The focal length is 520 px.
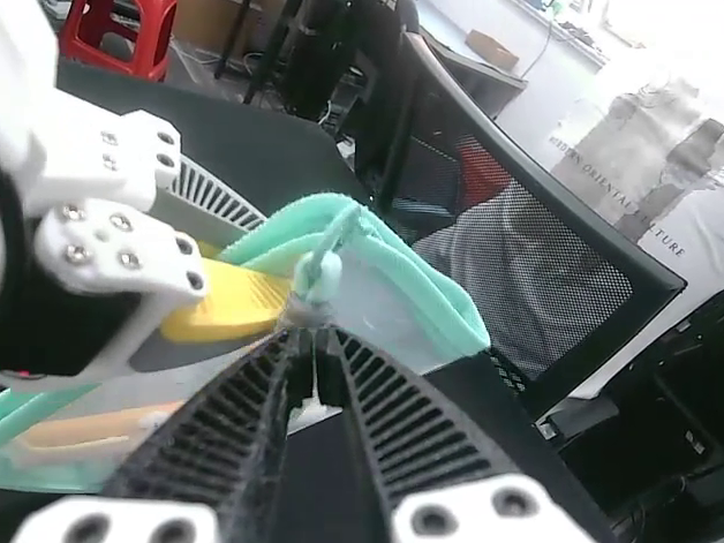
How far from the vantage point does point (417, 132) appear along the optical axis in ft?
2.49

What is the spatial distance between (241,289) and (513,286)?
2.037 feet

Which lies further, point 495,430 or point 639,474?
point 639,474

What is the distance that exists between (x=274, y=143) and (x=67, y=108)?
21.86 inches

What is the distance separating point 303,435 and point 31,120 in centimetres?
31.5

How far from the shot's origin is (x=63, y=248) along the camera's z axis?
94 mm

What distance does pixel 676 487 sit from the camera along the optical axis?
136.0 centimetres

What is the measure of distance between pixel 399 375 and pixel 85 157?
7.8 centimetres

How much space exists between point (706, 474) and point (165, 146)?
1553 mm

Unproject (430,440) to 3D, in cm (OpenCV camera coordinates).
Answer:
(1.2, 3.0, 9.4)

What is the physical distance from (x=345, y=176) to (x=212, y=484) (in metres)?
0.62

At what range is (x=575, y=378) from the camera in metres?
0.64

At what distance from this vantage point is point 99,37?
1788 millimetres

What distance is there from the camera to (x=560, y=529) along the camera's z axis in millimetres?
75

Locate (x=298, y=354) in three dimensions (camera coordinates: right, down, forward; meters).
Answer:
(-0.015, 0.019, 0.119)

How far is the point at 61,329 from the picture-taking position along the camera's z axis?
0.10m

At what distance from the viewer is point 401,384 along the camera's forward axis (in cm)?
10.8

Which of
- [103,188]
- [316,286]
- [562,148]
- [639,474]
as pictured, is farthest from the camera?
[639,474]

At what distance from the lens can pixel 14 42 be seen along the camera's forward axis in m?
0.10

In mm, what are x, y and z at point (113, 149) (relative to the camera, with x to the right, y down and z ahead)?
(-54, -27, 114)

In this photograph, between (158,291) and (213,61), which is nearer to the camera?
(158,291)

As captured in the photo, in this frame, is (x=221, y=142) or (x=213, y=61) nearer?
(x=221, y=142)

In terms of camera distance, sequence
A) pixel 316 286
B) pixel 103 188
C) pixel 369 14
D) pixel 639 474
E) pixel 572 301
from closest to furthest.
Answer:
pixel 103 188 → pixel 316 286 → pixel 572 301 → pixel 639 474 → pixel 369 14
